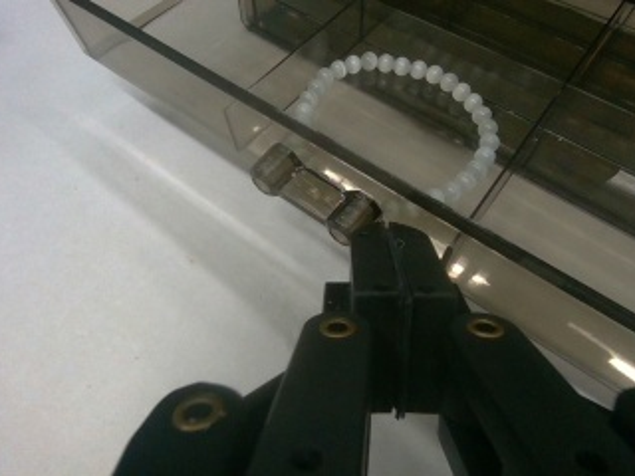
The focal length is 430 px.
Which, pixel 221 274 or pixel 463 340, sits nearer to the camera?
pixel 463 340

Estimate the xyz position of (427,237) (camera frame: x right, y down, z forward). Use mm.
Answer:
(23, 0, 89)

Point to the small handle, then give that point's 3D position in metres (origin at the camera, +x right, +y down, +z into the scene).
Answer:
(314, 193), at (0.000, -0.010, 0.096)

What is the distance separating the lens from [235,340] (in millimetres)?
133

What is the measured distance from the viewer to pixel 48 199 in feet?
0.531

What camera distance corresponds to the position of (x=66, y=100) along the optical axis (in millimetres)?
191

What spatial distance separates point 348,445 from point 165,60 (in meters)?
0.110

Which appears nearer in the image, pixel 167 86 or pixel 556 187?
pixel 167 86

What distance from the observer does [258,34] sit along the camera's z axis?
214 millimetres

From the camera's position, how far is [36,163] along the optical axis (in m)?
0.171

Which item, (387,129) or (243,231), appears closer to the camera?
(243,231)

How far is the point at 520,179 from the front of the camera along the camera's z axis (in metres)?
0.167

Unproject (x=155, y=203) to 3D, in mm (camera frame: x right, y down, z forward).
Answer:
(-59, -13, 161)

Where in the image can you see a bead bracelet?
(409,119)

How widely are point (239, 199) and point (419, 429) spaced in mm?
99

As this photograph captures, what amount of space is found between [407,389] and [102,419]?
9.1cm

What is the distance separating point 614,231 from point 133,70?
178mm

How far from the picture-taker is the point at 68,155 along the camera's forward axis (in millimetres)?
173

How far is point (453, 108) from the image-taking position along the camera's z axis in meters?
0.168
